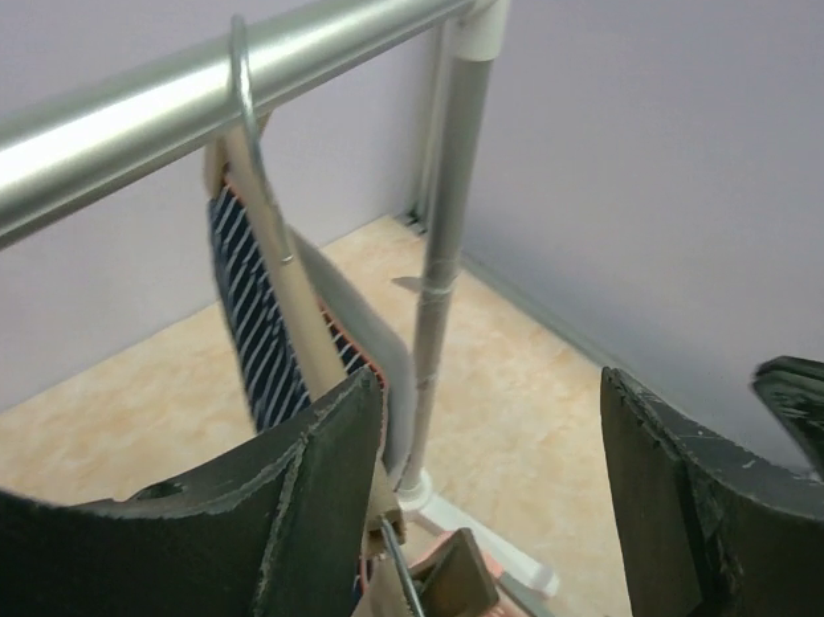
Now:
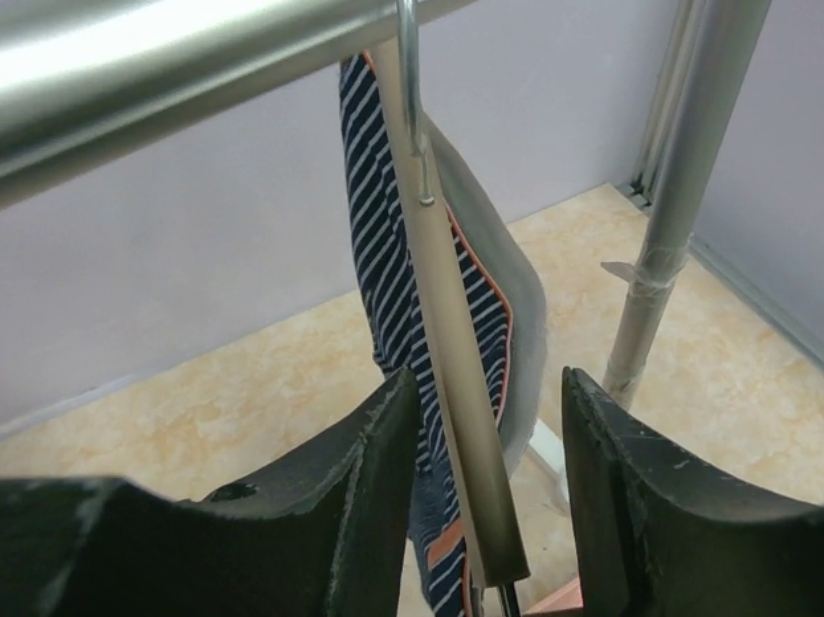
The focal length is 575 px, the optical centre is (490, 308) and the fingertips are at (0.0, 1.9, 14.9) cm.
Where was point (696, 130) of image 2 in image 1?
[455, 172]
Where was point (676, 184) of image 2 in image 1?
[444, 211]
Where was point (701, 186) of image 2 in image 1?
[462, 209]
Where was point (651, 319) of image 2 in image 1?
[439, 323]
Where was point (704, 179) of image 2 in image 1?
[463, 203]
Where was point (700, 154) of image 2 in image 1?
[460, 189]
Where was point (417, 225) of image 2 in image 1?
[281, 281]
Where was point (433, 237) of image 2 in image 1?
[296, 289]
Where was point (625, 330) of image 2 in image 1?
[419, 335]
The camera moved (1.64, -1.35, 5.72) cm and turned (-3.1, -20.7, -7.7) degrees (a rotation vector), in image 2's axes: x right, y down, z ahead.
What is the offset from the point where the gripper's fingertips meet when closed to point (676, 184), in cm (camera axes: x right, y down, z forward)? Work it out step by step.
Match in image 1: (444, 211)
Lens distortion: small
Without the rotation = (444, 211) rotated by (3.1, 20.7, 7.7) degrees = (673, 183)
Shift in x = 673 - 676 = -3 px, too small to triangulate
Depth by eye ≈ 23.8 cm
Right of the camera = (x - centre x) × depth / focal length = (676 - 490) × 23.8 / 575 = 7.7 cm
Down from the camera = (y - centre y) × depth / focal length = (184 - 308) × 23.8 / 575 = -5.1 cm
Offset = (right, down, depth) - fingertips = (7.7, -5.1, 23.8) - (0.0, 1.9, 14.9) = (7.7, -7.0, 8.9) cm
If I closed now, would that point be between the fingertips? no
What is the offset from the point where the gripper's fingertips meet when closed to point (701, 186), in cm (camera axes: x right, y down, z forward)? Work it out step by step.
Match in image 1: (462, 209)
Lens distortion: small
Without the rotation = (462, 209) rotated by (3.1, 20.7, 7.7) degrees = (693, 182)
Shift in x = 693 - 701 = -8 px, too small to triangulate
Depth by eye ≈ 23.8 cm
Right of the camera = (x - centre x) × depth / focal length = (701 - 490) × 23.8 / 575 = 8.7 cm
Down from the camera = (y - centre y) × depth / focal length = (186 - 308) × 23.8 / 575 = -5.0 cm
Offset = (right, down, depth) - fingertips = (8.7, -5.0, 23.8) - (0.0, 1.9, 14.9) = (8.7, -6.9, 8.9) cm
If I closed now, would that point be between the fingertips? no
